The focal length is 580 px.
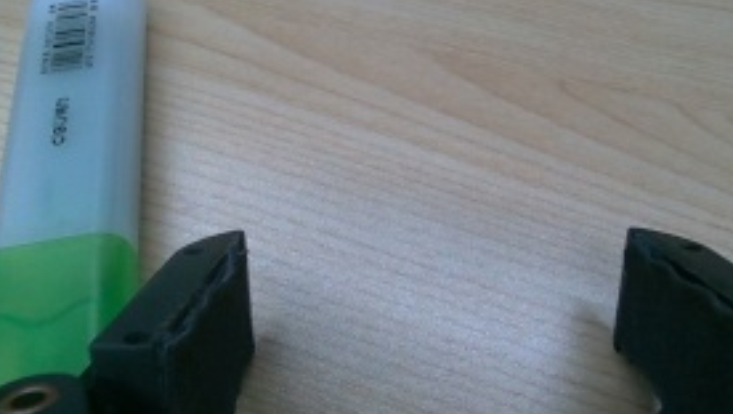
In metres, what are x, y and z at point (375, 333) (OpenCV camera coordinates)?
(0.002, 0.023, 0.107)

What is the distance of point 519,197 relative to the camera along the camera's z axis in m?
0.121

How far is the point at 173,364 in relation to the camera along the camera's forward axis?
2.45 inches

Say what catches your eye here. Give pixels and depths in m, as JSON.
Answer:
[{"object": "highlighter", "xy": [75, 144], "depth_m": 0.112}]

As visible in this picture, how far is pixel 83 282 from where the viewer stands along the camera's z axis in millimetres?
96

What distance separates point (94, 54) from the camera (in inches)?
4.92

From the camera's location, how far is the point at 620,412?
0.097 metres

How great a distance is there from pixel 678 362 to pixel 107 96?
0.369 ft

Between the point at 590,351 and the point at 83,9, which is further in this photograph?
the point at 83,9

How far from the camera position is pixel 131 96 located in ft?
0.409

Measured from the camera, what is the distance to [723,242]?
11.4 cm

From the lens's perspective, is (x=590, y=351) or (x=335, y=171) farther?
(x=335, y=171)

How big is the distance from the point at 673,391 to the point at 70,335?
0.089m

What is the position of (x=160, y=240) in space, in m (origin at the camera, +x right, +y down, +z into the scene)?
(-0.042, 0.007, 0.119)

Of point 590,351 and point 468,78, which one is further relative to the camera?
point 468,78

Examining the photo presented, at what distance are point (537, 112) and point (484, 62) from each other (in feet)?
0.064

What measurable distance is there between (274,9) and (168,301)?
0.106 m

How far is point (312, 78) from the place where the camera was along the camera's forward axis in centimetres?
14.1
